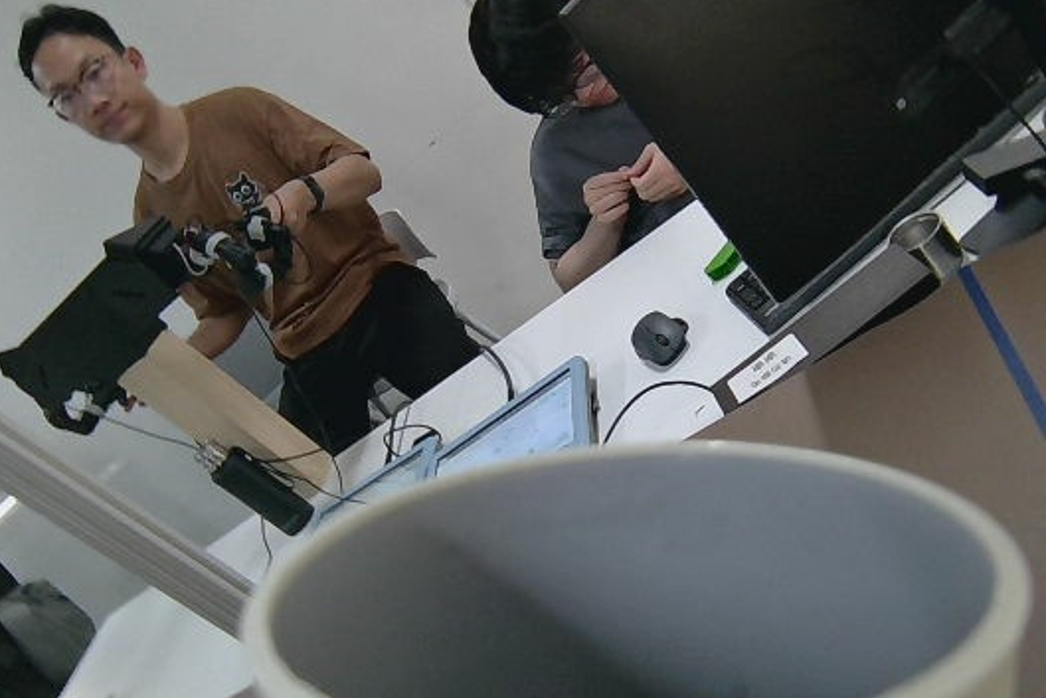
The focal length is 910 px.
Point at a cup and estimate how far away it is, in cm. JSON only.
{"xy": [697, 681], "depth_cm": 14.6}
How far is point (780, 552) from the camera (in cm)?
13.3
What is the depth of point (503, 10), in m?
1.38
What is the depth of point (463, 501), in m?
0.13
